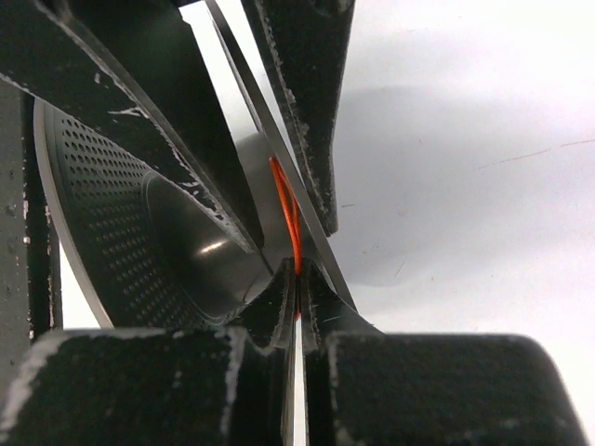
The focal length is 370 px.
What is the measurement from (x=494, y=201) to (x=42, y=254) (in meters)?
0.379

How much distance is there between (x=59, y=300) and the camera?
11.72 inches

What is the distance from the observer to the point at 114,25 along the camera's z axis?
67 millimetres

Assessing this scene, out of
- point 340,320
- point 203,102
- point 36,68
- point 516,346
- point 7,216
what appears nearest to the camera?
point 516,346

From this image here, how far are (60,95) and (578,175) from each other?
363 mm

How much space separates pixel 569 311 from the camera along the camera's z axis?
29.9 centimetres

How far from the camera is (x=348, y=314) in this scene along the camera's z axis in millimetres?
88

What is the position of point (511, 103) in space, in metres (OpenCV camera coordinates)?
(0.176, -0.102, 0.302)

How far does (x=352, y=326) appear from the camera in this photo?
0.262 feet

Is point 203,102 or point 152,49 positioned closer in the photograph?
point 152,49

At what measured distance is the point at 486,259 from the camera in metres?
0.299

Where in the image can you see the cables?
(289, 218)

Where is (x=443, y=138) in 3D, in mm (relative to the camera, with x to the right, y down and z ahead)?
(118, -72, 300)

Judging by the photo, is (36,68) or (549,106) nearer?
(36,68)

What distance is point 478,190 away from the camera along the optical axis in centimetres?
30.0

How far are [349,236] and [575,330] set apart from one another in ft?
0.671

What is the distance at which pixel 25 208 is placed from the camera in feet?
0.966

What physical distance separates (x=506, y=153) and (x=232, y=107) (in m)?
0.230
